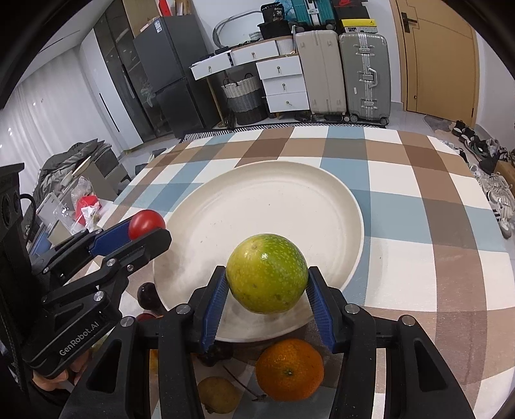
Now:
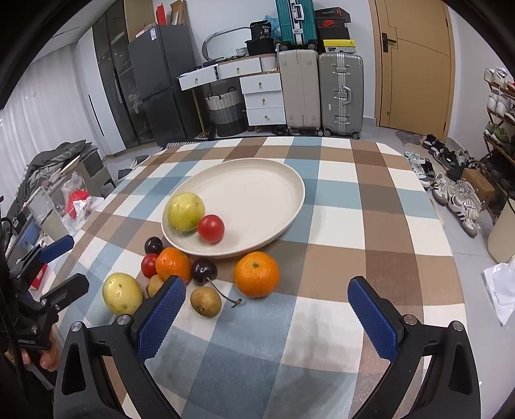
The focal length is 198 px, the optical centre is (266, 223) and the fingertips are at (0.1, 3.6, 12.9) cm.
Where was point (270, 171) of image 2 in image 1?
[303, 179]
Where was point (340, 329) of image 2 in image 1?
out of view
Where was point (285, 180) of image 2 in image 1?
[326, 194]
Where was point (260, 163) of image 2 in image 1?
[289, 168]
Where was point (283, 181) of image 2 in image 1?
[324, 196]
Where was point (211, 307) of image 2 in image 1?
[223, 408]
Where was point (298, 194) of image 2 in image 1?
[352, 221]
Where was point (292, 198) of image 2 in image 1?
[341, 225]
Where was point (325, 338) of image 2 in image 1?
out of view
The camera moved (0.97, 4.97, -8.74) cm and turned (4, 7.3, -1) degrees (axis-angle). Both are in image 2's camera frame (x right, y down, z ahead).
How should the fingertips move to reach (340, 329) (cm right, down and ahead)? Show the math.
Match in image 1: out of view, so can't triangulate
Estimated depth ≈ 14.5 cm
Right of the camera ≈ 6.4 cm
Down from the camera ≈ 9.2 cm
From the fingertips = (right, down, depth) - fingertips = (6.4, 9.2, 14.5) - (0.1, 3.6, 12.9) = (6.3, 5.6, 1.6) cm
Would the fingertips close on that exact spot? no
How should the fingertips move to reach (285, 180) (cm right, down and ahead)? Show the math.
Match in image 1: (326, 194)
Lens distortion: small
Corrected for the turn = (326, 194) rotated by (-4, -7.3, 1) degrees = (299, 209)
Parallax in y = 209 - 180 = 29 px
Pixels from centre = 209 - 223 = -14 px
Depth = (focal length × move down - pixels from centre × move ahead) / parallax = (198 × 4.97 - (-14) × (-8.74)) / 29 = (984.06 - 122.36) / 29 = 861.7 / 29 = 29.7 cm
Right of the camera = (x - centre x) × depth / focal length = (285 - 266) × 29.7 / 198 = 2.8 cm
Down from the camera = (y - centre y) × depth / focal length = (180 - 223) × 29.7 / 198 = -6.4 cm
From the fingertips = (right, down, depth) - fingertips = (2.8, -6.4, 29.7) - (0.1, 3.6, 12.9) = (2.7, -10.0, 16.8) cm
Would the fingertips close on that exact spot? no
